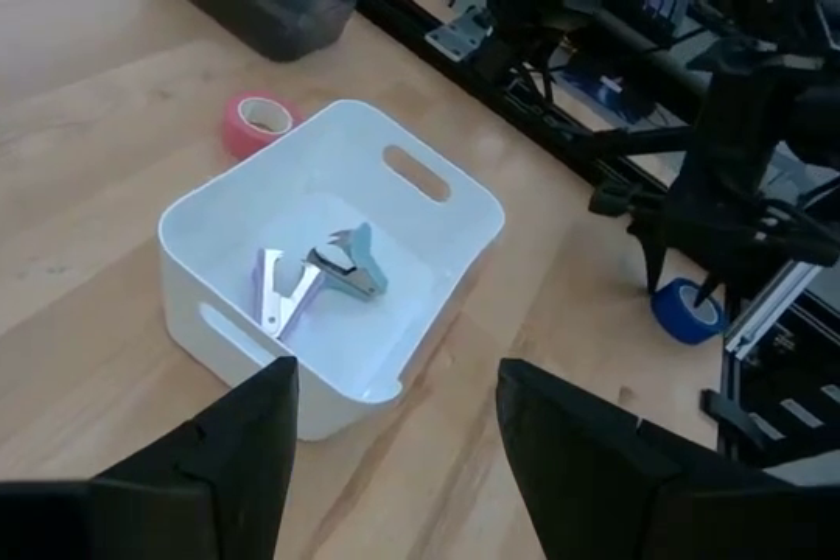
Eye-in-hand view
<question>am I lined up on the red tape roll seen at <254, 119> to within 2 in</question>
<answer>No.</answer>
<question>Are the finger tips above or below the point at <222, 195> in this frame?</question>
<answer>Below.</answer>
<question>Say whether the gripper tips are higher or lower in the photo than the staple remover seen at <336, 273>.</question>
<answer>Lower.</answer>
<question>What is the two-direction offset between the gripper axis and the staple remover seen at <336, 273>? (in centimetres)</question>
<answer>Left: 1.8 cm, then down: 5.0 cm.</answer>
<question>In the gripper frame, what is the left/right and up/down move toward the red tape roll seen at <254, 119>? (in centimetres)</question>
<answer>Left: 8.6 cm, then up: 4.3 cm.</answer>
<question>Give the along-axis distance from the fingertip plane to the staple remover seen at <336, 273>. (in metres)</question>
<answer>0.219 m.</answer>
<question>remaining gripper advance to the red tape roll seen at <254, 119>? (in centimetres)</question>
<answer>32.7 cm.</answer>
